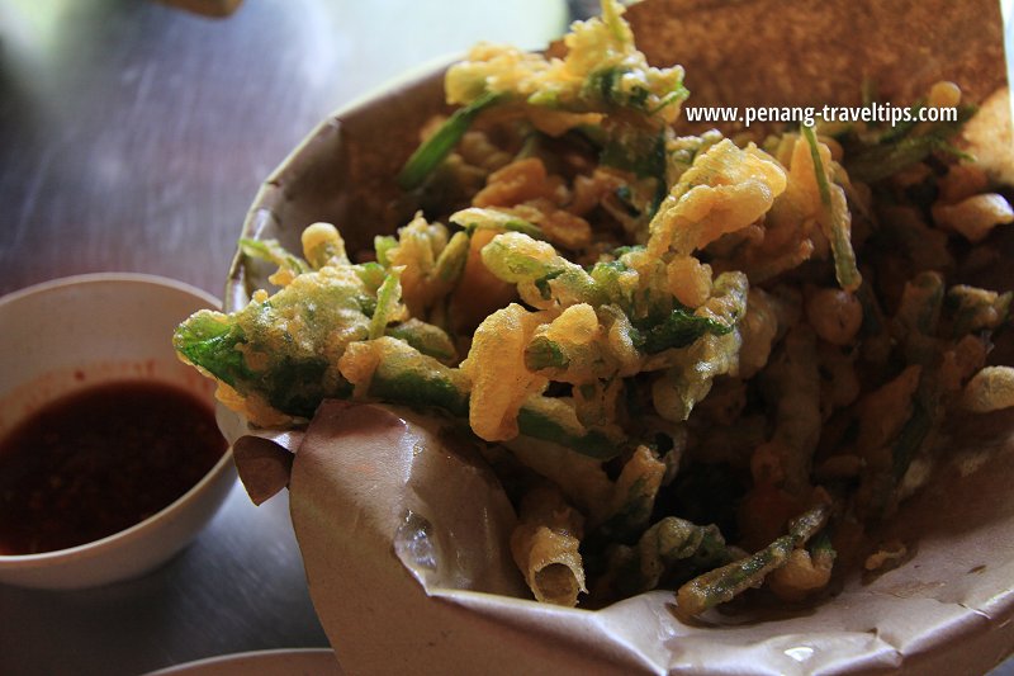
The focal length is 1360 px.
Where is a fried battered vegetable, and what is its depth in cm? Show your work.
Location: (749, 567)
Edge pixels: (680, 611), (829, 514)
Size in the image = sqrt((829 - 680)**2 + (611 - 514)**2) = 178 px
True size ~ 5.5 cm
Distance = focal length * true size / size in the image = 1360 * 5.5 / 178 = 42.0 cm
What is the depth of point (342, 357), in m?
0.432
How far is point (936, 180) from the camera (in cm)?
52.6
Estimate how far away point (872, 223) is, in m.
0.513
